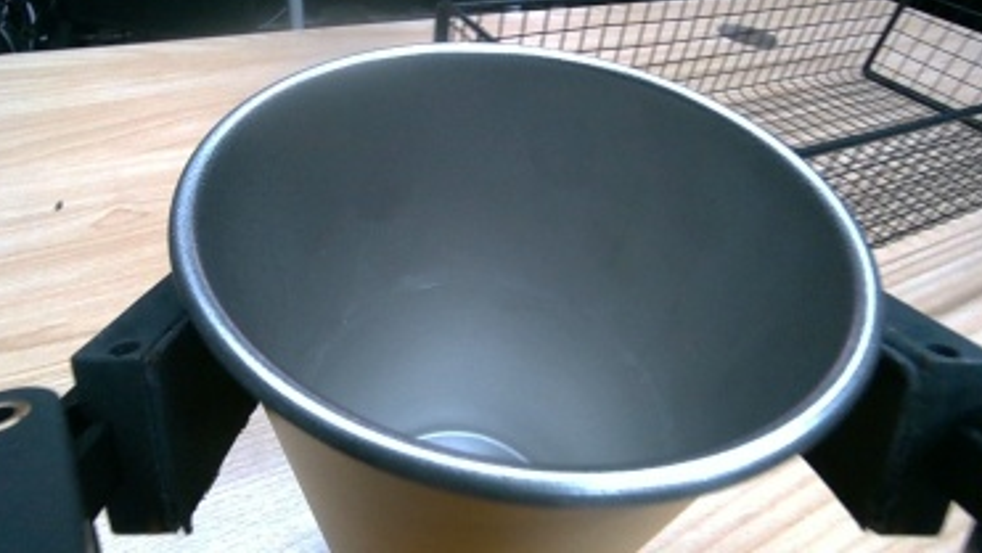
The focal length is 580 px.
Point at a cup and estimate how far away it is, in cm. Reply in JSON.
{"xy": [525, 276], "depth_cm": 11.5}
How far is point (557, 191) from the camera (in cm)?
10.3
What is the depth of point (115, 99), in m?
0.313
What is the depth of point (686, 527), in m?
0.166
